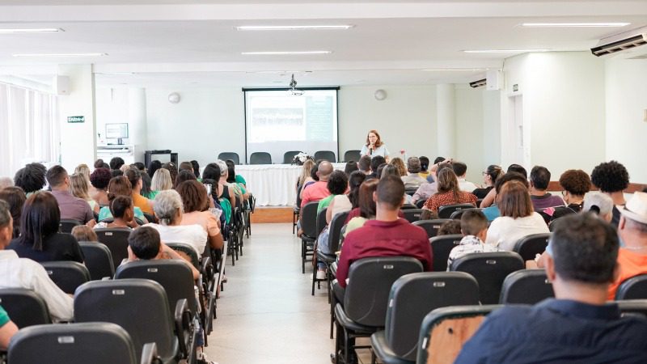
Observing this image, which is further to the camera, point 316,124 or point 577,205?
point 316,124

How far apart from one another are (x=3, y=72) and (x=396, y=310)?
12.6 m

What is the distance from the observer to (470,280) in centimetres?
334

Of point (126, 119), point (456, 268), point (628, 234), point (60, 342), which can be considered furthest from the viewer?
point (126, 119)

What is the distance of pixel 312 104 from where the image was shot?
62.4 feet

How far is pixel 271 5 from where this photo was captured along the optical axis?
7.69 m

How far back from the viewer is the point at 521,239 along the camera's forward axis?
4551mm

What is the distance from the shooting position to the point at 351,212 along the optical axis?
5.78 meters

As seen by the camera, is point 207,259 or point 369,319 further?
point 207,259

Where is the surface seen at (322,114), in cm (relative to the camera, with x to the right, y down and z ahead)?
(-3, -173, 1909)

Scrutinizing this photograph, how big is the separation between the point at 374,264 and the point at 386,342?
18.8 inches

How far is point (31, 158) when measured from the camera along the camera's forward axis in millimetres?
16156

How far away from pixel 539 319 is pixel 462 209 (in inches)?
184

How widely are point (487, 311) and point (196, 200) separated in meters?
3.63

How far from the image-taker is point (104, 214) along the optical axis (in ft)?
20.7

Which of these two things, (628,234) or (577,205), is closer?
(628,234)

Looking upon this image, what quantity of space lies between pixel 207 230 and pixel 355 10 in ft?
10.6

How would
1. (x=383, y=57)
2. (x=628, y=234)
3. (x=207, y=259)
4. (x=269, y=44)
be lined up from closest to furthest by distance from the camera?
(x=628, y=234), (x=207, y=259), (x=269, y=44), (x=383, y=57)

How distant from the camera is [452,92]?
19.2m

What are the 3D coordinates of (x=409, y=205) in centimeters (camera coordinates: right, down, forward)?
(82, 23, 714)

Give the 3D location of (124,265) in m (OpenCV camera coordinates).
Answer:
(-1.03, 0.43, 3.87)

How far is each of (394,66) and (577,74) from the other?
333 cm

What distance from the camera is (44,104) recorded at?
17781mm
